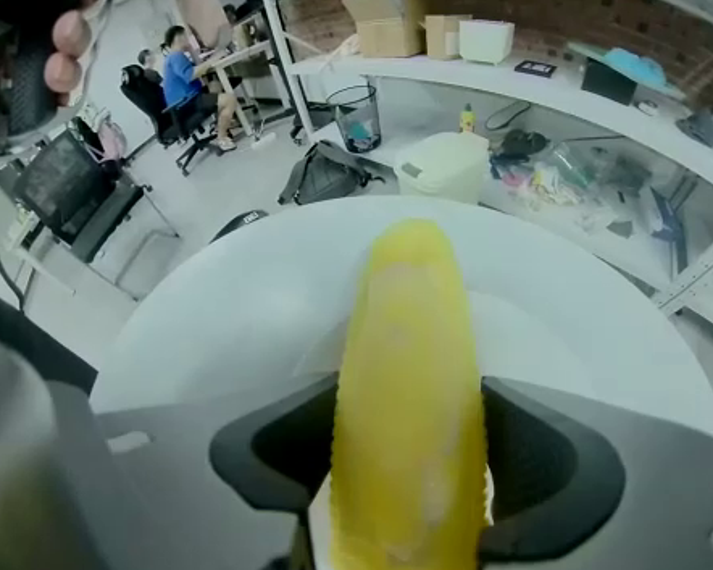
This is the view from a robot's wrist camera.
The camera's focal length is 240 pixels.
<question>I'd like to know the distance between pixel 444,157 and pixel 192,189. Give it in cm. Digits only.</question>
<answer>202.2</answer>
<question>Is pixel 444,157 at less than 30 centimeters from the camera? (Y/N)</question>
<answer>N</answer>
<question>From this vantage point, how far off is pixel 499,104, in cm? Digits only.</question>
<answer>85.9</answer>
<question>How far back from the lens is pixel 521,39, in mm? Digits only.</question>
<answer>585</answer>
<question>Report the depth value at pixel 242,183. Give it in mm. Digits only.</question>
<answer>1578</answer>
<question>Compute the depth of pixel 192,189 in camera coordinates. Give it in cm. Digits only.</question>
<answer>178.5</answer>
